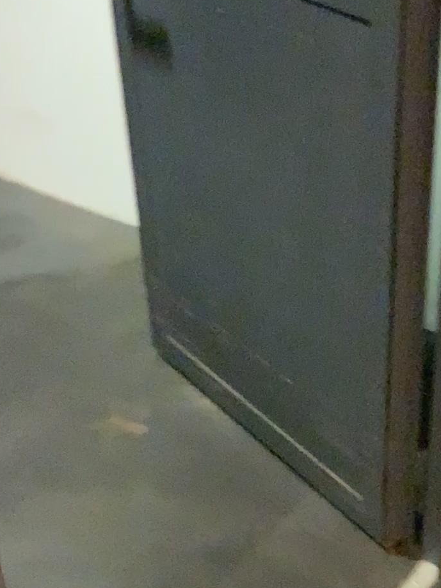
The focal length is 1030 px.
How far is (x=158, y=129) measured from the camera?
2.08 m

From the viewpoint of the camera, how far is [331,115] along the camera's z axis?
158 centimetres

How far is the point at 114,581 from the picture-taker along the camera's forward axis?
1.86 m

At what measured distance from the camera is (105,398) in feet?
7.70

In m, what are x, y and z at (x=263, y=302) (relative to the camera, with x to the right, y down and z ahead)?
(0.08, 0.02, 1.96)

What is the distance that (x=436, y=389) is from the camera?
1.66 meters

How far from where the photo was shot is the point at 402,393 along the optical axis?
5.49ft

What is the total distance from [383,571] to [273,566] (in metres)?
0.20

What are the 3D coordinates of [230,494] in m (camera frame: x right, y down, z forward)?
(0.02, 0.40, 2.04)

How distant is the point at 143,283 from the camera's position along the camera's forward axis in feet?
7.93

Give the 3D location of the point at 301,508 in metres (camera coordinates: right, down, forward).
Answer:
(0.16, 0.42, 1.99)

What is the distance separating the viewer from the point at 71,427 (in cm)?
227

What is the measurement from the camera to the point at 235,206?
75.8 inches
